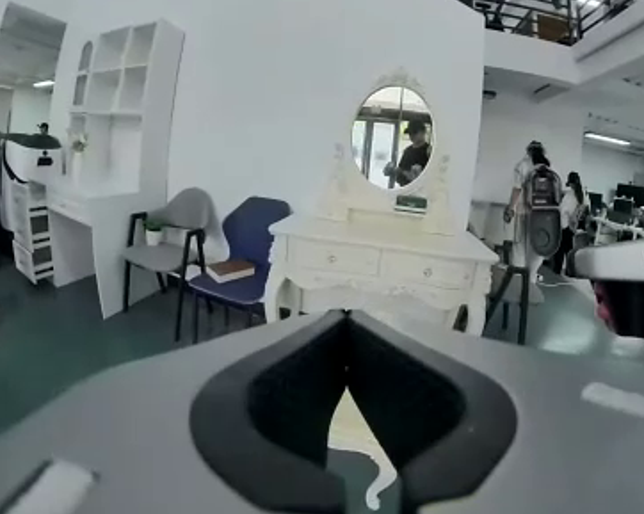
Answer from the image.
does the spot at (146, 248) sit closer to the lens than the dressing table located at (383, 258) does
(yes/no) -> No
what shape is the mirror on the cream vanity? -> oval
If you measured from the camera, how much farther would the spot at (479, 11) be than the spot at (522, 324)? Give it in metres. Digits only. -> 0.71
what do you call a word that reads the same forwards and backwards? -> a palindrome
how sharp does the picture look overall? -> a bit soft and blurry
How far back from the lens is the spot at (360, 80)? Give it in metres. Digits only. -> 1.20
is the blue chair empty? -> no, there's a brown book-like object on its seat.
